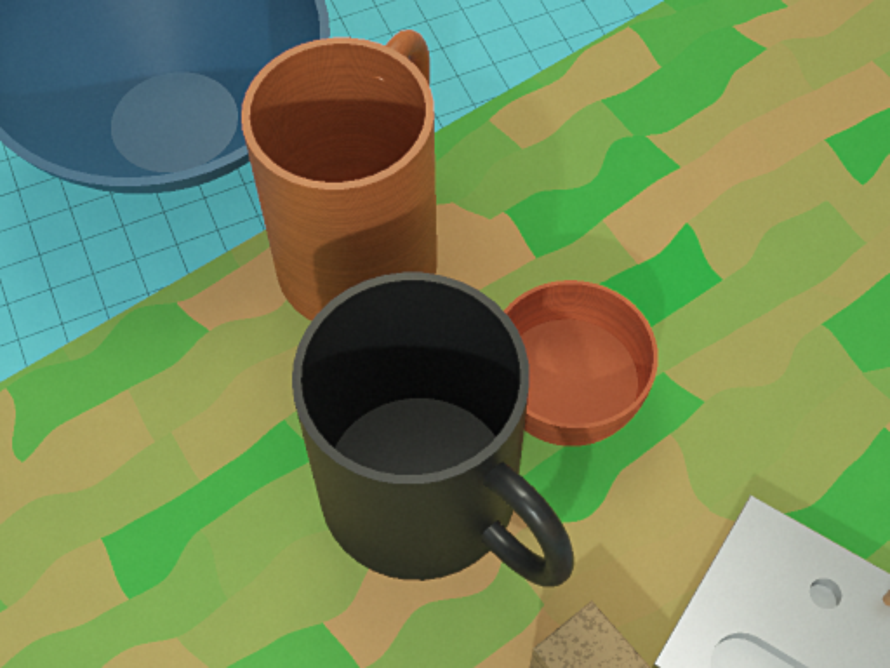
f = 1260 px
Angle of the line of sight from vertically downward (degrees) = 29
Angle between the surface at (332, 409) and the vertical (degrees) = 0
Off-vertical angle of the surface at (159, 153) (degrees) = 90
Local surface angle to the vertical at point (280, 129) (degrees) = 0
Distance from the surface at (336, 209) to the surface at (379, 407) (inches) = 4
